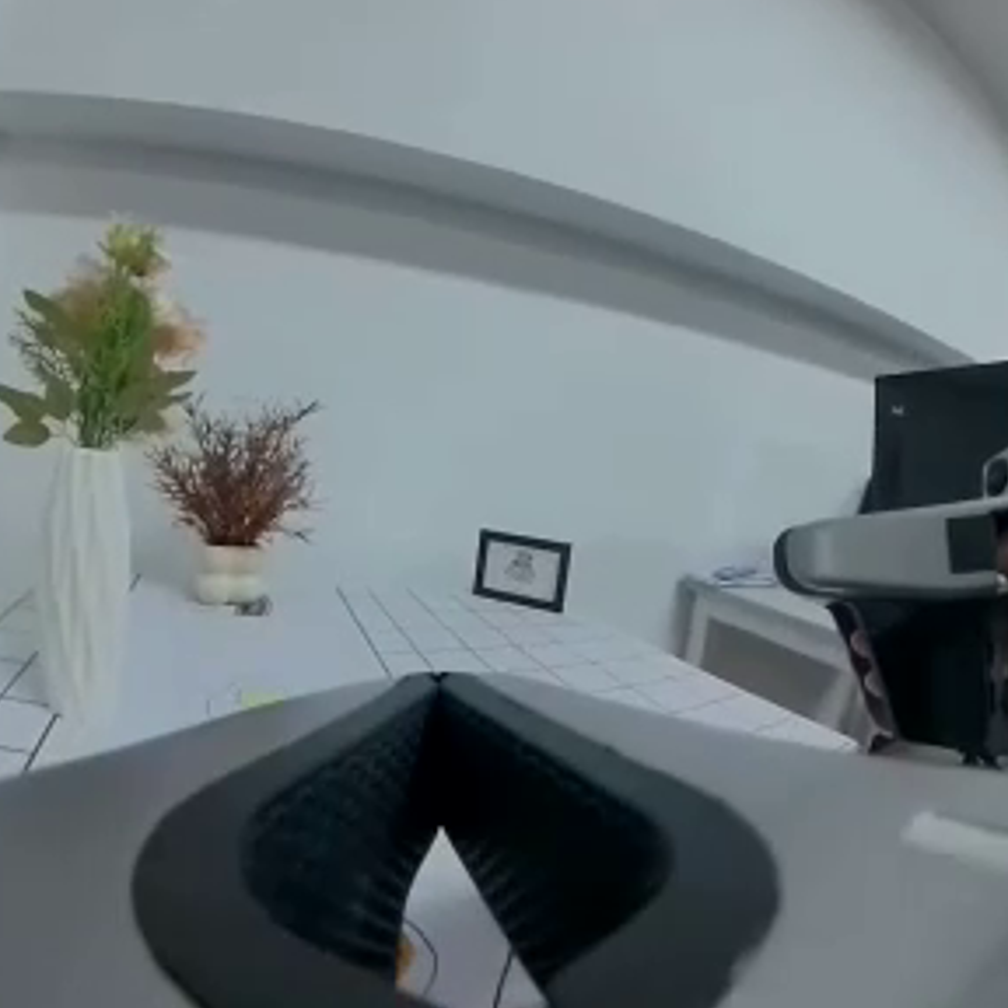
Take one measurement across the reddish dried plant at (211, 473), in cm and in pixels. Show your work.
True size ≈ 20.6 cm
Endpoints: (155, 472), (309, 476)
Size in the image = √((309 - 155)² + (476 - 472)²) = 154 px
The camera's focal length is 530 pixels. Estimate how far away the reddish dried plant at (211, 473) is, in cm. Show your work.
Depth = focal length × true size / size in the image = 530 × 20.6 / 154 = 70.9 cm
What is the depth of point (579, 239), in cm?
107.7
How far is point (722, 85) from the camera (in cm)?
102.8
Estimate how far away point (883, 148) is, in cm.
125.1
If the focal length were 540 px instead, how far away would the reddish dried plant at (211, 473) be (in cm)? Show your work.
Depth = focal length × true size / size in the image = 540 × 20.6 / 154 = 72.2 cm
